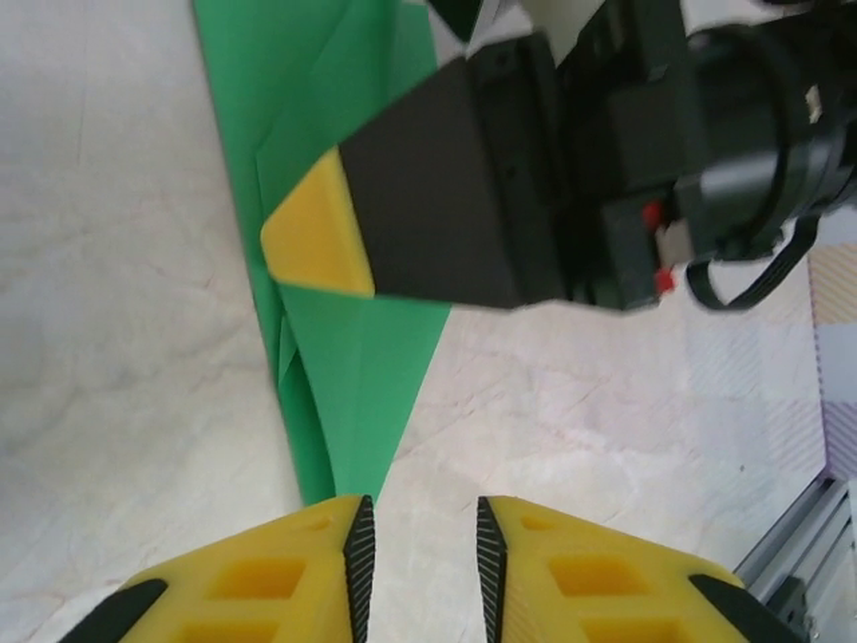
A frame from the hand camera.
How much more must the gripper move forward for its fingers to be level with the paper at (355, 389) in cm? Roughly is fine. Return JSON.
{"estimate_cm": 8}
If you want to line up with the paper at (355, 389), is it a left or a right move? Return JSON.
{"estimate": "left"}
